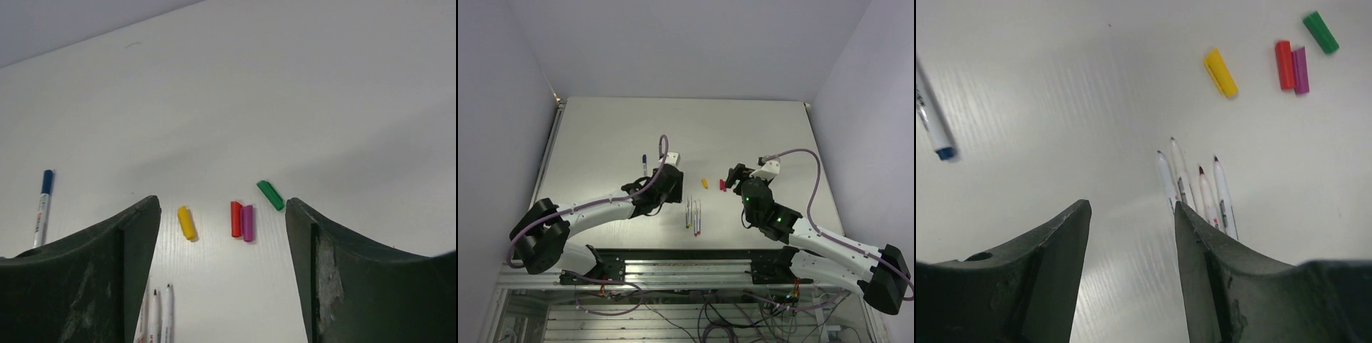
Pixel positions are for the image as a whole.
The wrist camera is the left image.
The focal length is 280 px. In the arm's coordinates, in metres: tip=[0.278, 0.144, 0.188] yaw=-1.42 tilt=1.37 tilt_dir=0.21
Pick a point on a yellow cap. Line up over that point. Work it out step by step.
Yellow cap: at (187, 221)
Spot straight below the gripper: (279, 259)
Error right in the image ≈ -0.107 m
Error up in the image ≈ 0.048 m
Image right, in the arm's axes = (cos(yaw), sin(yaw)) = (cos(-1.42), sin(-1.42)) = (0.150, -0.989)
Image up, in the arm's axes = (-sin(yaw), cos(yaw)) = (0.989, 0.150)
Move = error right · image right + error up · image up = -0.107 · (0.150, -0.989) + 0.048 · (0.989, 0.150) = (0.031, 0.113) m
Target = tip + move = (0.278, 0.144) + (0.031, 0.113) = (0.309, 0.257) m
Distance to move = √(0.031² + 0.113²) = 0.117 m
Lined up to begin with (within 0.02 m)? 0.117 ≥ 0.02, so no
